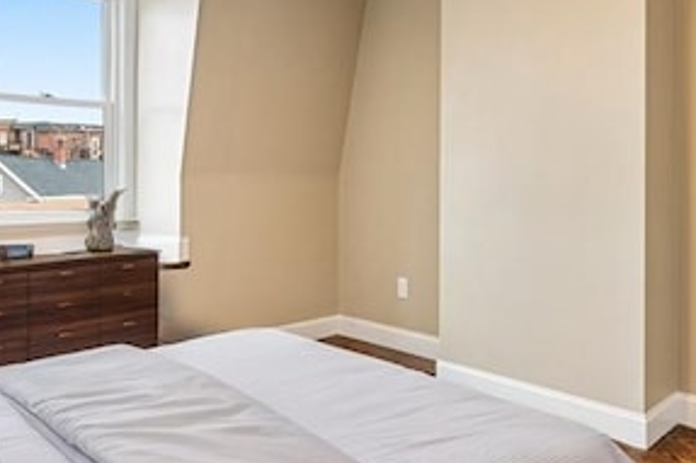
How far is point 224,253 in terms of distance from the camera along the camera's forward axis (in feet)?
14.8

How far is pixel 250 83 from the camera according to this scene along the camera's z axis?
14.2ft

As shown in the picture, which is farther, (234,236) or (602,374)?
(234,236)

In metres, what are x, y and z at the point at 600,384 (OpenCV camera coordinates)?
(1.19, 0.71, 3.00)

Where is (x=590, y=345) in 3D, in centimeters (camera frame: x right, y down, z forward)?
(115, 54, 303)

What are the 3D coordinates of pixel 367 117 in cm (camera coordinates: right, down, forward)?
(16, -83, 479)

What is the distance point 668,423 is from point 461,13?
2344 mm

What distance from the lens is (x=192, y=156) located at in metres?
4.26

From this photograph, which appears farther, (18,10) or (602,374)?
(18,10)

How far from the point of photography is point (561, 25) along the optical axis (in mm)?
3057

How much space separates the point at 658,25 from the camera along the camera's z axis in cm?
282

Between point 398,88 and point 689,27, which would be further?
point 398,88

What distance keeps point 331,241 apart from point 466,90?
1896mm

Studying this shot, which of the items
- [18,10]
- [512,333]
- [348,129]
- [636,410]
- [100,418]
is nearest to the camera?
[100,418]

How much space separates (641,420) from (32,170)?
3723 mm

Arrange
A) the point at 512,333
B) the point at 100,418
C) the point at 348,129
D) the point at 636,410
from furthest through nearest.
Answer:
1. the point at 348,129
2. the point at 512,333
3. the point at 636,410
4. the point at 100,418

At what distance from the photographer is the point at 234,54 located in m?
4.20

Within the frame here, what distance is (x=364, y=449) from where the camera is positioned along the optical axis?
1599 mm

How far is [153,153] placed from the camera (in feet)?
14.7

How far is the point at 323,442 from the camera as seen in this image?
1.58m

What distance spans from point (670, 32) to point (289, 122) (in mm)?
2559

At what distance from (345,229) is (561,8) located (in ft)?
8.16

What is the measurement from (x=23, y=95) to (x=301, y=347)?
2.82 meters
